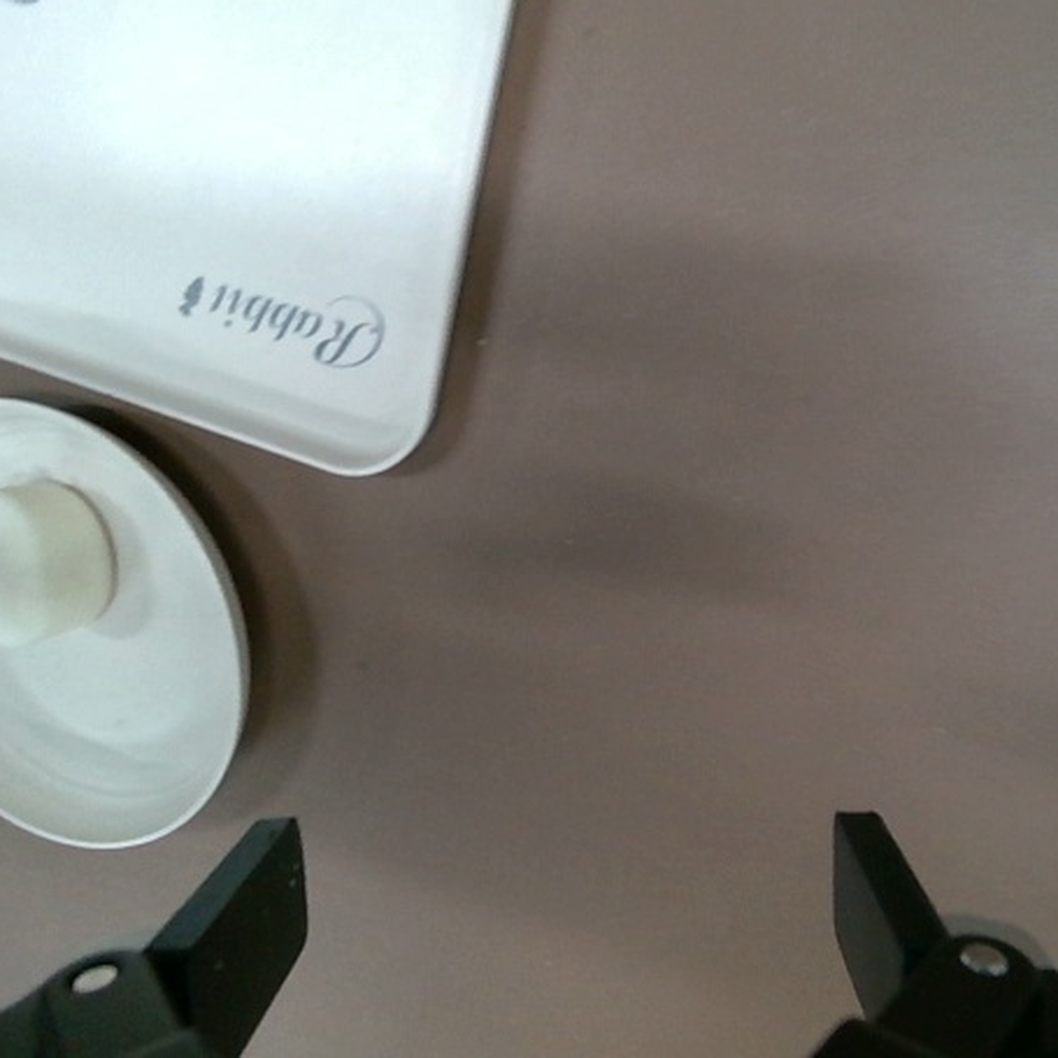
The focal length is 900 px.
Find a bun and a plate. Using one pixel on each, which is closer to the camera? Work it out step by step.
Bun: at (43, 559), depth ~ 35.2 cm
Plate: at (136, 754), depth ~ 40.3 cm
Compare the depths: 35.2 < 40.3
Closer to the camera: bun
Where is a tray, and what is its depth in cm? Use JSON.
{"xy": [180, 149], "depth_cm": 32.9}
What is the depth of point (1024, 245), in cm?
26.2
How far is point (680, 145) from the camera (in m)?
0.283
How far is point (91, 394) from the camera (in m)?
0.371
